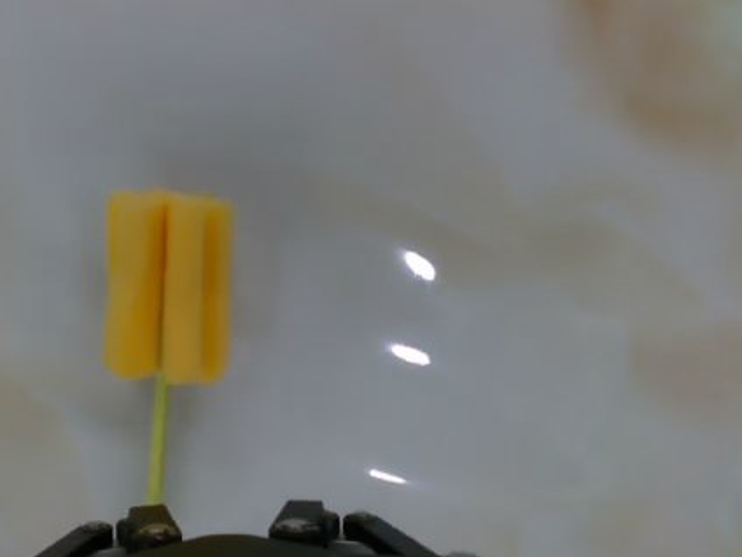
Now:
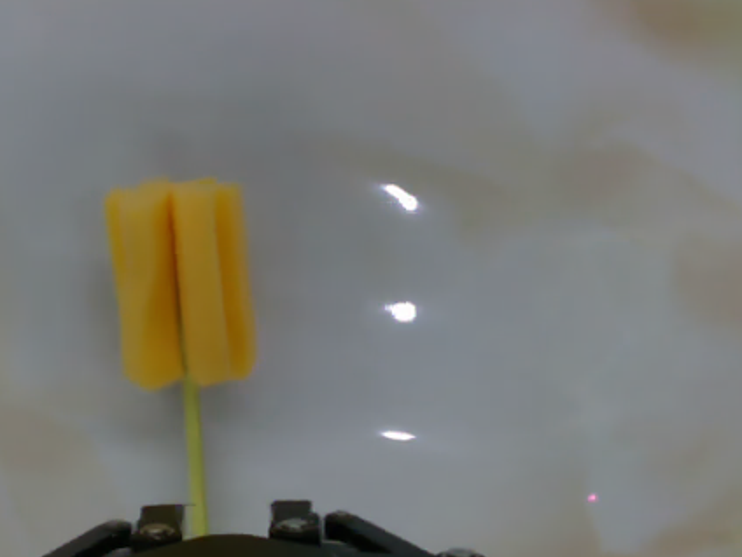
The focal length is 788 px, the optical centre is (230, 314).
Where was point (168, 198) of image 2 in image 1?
[164, 205]
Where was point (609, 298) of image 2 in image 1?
[577, 365]
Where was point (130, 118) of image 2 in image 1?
[147, 130]
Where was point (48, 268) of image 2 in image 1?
[49, 257]
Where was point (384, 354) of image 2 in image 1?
[352, 385]
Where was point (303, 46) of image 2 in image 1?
[316, 88]
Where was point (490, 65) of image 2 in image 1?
[490, 130]
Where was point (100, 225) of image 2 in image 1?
[104, 224]
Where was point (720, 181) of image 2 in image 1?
[698, 269]
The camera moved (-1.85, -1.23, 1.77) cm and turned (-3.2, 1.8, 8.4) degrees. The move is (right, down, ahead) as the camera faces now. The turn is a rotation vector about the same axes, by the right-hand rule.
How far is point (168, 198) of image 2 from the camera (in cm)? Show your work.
Match in image 1: (164, 205)
Lens distortion: small
Without the rotation = (164, 205) rotated by (3.2, -1.8, -8.4) degrees = (120, 172)
Parallax in x = 120 - 168 = -48 px
Pixels from centre = 120 - 230 = -110 px
Depth = (focal length × move right - pixels from centre × move ahead) / parallax = (788 × (-1.85) - (-110) × 1.77) / (-48) = (-1457.8 - (-194.7)) / (-48) = -1263.1 / (-48) = 26.3 cm
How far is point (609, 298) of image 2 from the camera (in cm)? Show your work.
Match in image 1: (577, 365)
Lens distortion: small
Without the rotation = (577, 365) rotated by (3.2, -1.8, -8.4) degrees = (548, 272)
Parallax in x = 548 - 609 = -61 px
Pixels from centre = 548 - 230 = 318 px
Depth = (focal length × move right - pixels from centre × move ahead) / parallax = (788 × (-1.85) - 318 × 1.77) / (-61) = (-1457.8 - 562.86) / (-61) = -2020.66 / (-61) = 33.1 cm
